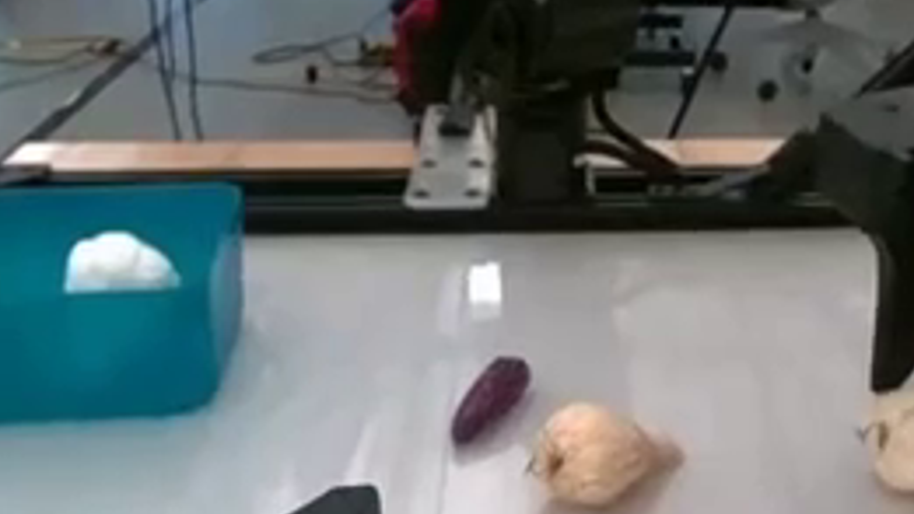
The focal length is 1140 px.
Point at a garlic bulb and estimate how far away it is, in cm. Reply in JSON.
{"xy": [600, 452], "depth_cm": 44.4}
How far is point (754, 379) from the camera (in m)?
0.55
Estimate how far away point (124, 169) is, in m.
0.79
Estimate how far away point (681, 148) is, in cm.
79.9
